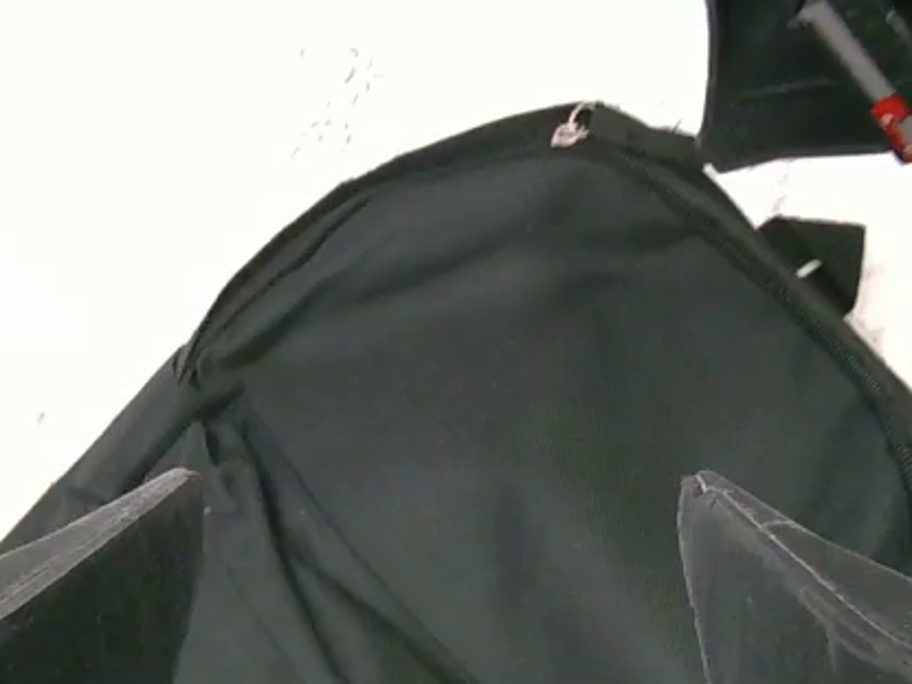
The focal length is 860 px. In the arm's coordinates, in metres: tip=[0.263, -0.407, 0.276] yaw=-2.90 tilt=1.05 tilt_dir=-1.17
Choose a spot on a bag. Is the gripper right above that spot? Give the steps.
Bag: pixel (445, 405)
Spot straight below the gripper: (581, 504)
Gap right in the image ≈ -0.050 m
Gap up in the image ≈ 0.036 m
Image right, in the arm's axes = (cos(yaw), sin(yaw)) = (cos(-2.90), sin(-2.90)) = (-0.971, -0.239)
Image up, in the arm's axes = (-sin(yaw), cos(yaw)) = (0.239, -0.971)
Move = gap right × image right + gap up × image up = -0.050 × (-0.971, -0.239) + 0.036 × (0.239, -0.971) = (0.057, -0.023) m
Goal = tip + move = (0.263, -0.407) + (0.057, -0.023) = (0.320, -0.430) m
Distance to move = √(0.057² + (-0.023)²) = 0.061 m
Lined up (within 0.02 m)? 0.061 ≥ 0.02, so no
